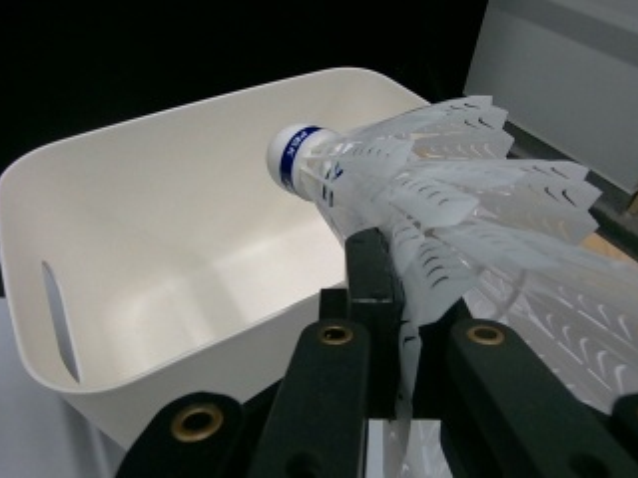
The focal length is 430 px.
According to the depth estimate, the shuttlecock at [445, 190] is 126mm from the camera.
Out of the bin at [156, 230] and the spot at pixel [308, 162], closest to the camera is the spot at pixel [308, 162].
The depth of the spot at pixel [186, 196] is 337mm.
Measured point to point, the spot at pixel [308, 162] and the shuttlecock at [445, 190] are 44mm apart.
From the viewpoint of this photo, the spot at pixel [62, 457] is 285mm away.
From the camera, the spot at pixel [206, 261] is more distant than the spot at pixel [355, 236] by 263mm.
